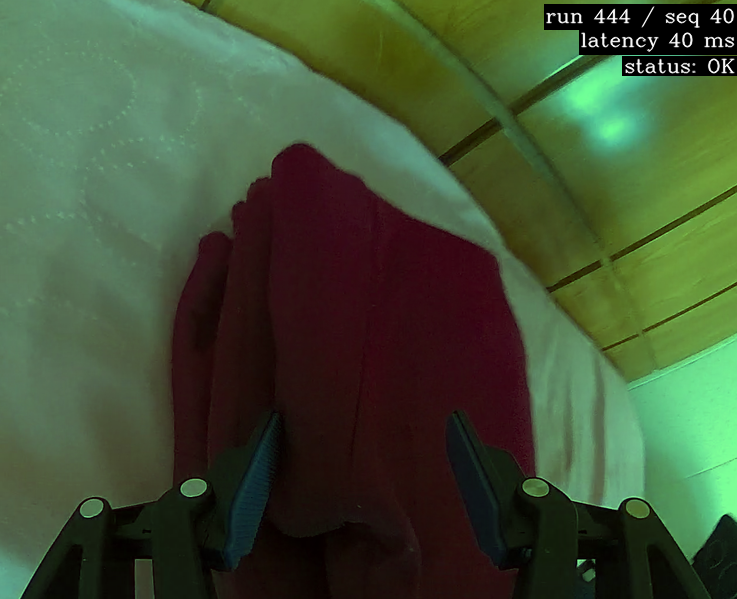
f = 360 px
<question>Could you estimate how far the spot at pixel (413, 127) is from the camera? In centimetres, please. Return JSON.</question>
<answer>{"value_cm": 45.2}</answer>
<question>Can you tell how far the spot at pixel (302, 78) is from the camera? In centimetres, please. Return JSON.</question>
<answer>{"value_cm": 33.7}</answer>
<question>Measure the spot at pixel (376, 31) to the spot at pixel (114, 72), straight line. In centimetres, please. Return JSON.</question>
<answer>{"value_cm": 29.7}</answer>
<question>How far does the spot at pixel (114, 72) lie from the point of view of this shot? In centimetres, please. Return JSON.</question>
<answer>{"value_cm": 17.6}</answer>
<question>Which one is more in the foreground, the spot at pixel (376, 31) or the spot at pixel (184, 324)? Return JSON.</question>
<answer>{"value": "spot at pixel (184, 324)"}</answer>
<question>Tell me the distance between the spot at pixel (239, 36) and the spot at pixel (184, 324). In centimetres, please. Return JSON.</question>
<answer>{"value_cm": 33.9}</answer>
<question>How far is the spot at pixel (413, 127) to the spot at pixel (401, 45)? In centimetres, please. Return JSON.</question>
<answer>{"value_cm": 12.0}</answer>
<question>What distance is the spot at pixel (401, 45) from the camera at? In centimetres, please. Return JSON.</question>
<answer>{"value_cm": 35.9}</answer>
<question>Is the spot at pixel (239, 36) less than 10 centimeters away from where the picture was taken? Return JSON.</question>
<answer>{"value": false}</answer>
